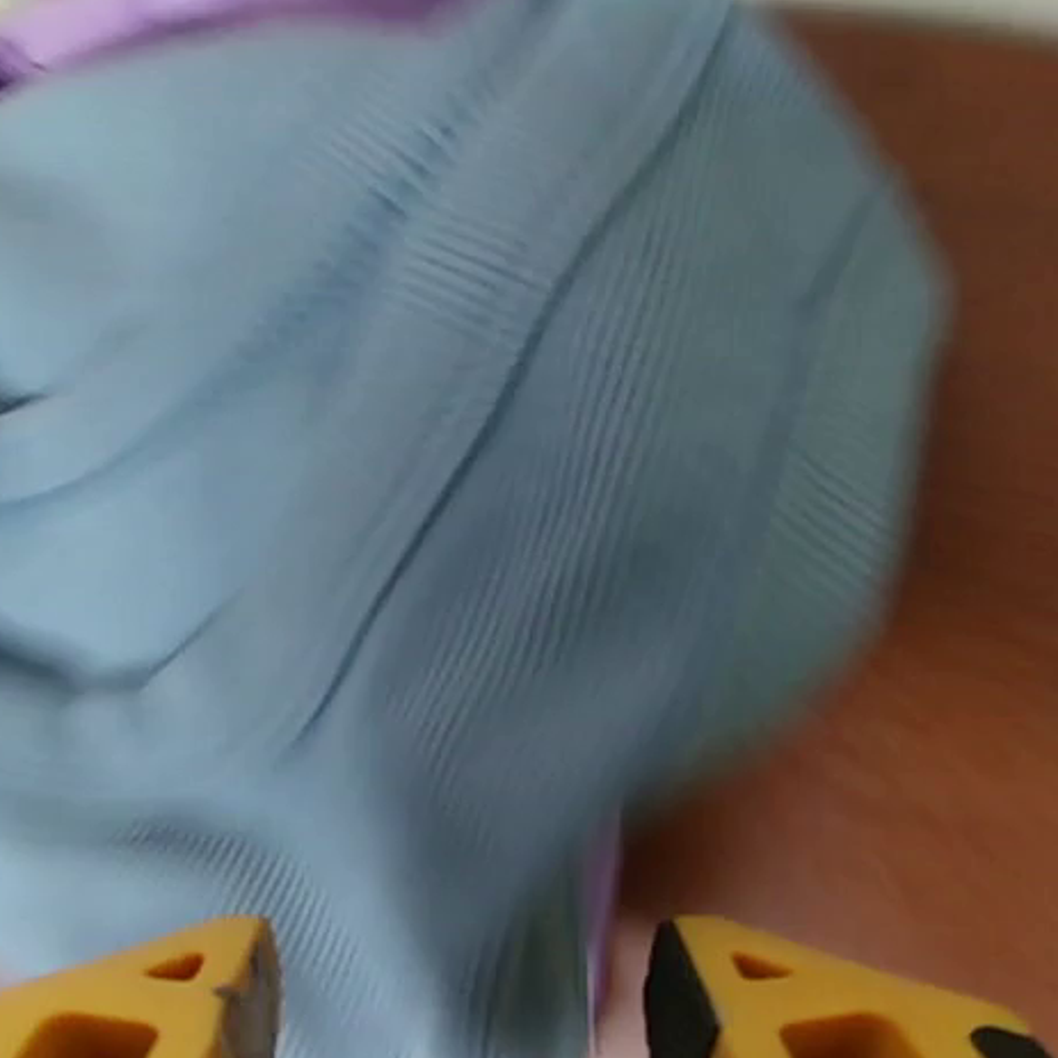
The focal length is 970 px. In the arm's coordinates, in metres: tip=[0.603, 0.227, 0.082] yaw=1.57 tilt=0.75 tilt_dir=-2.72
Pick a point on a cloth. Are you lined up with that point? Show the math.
Cloth: at (414, 444)
Where the gripper would land if lowered straight down: (575, 888)
Offset right in the image: about -0.014 m
Offset up in the image: about 0.053 m
Image right, in the arm's axes = (cos(yaw), sin(yaw)) = (cos(1.57), sin(1.57)) = (0.001, 1.000)
Image up, in the arm's axes = (-sin(yaw), cos(yaw)) = (-1.000, 0.001)
Move = offset right * image right + offset up * image up = -0.014 * (0.001, 1.000) + 0.053 * (-1.000, 0.001) = (-0.053, -0.014) m
New position = tip + move = (0.603, 0.227) + (-0.053, -0.014) = (0.550, 0.213) m
Length of the move = sqrt((-0.053)^2 + (-0.014)^2) = 0.055 m
Lined up (within 0.02 m)? 0.055 >= 0.02, so no
